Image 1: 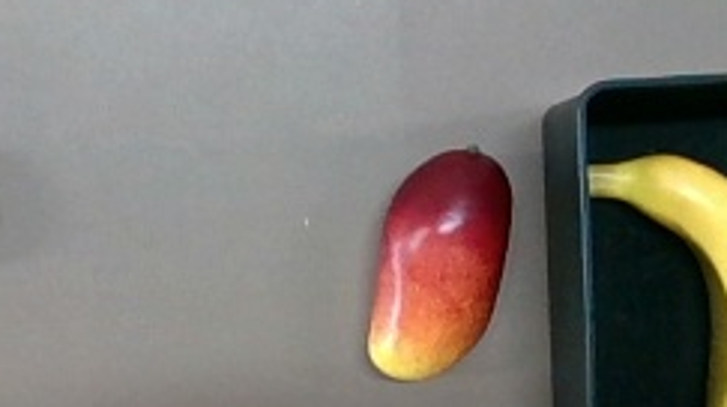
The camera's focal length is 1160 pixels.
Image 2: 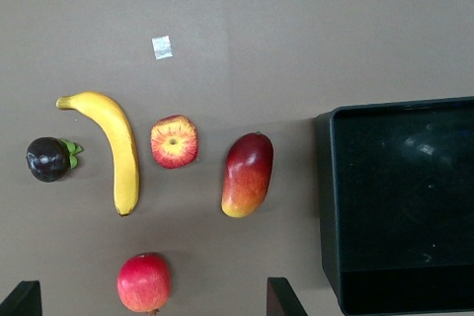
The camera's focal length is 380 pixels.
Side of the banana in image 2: left.
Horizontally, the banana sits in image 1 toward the right.
